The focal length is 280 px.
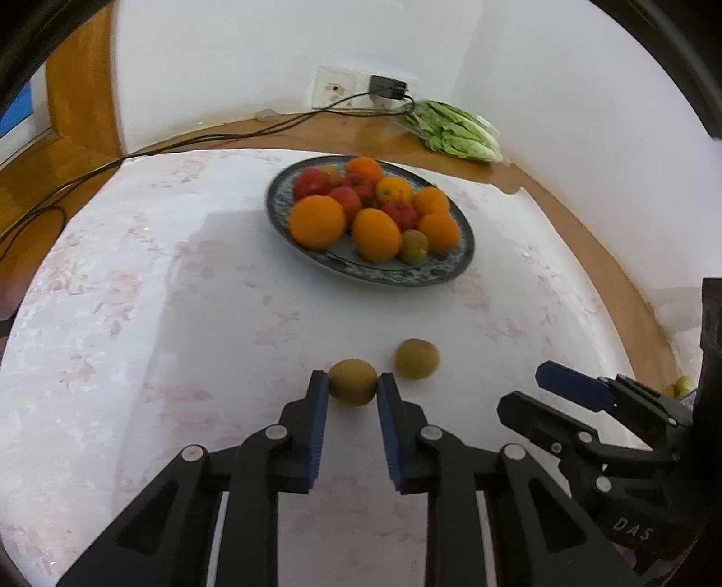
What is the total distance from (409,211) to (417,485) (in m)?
0.18

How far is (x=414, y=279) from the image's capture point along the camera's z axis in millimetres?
179

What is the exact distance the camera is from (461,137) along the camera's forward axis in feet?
1.27

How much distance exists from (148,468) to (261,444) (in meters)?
0.08

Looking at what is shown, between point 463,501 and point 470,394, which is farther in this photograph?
point 470,394

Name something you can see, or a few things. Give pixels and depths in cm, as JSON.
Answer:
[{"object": "oval blue-patterned ceramic plate", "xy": [405, 276], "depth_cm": 18.4}, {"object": "small brownish-green kiwi", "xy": [352, 381], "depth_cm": 11.8}, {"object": "white wall socket", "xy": [356, 88], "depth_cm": 40.7}]

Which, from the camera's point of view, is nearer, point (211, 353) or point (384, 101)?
point (211, 353)

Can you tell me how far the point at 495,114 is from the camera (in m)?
0.49

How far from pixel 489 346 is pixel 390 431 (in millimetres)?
124

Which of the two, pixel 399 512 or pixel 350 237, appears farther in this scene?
pixel 350 237

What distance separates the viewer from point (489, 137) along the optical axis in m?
0.39

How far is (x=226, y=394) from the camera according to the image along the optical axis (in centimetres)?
12.4

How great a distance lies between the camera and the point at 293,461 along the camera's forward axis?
0.07 m

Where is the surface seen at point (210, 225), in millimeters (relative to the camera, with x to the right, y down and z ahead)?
(-106, -63, 188)

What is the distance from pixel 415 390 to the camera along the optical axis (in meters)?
0.15

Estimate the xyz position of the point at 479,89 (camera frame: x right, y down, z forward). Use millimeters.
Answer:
(324, -547, 475)

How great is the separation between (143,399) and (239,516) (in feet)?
0.34

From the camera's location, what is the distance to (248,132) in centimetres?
31.9
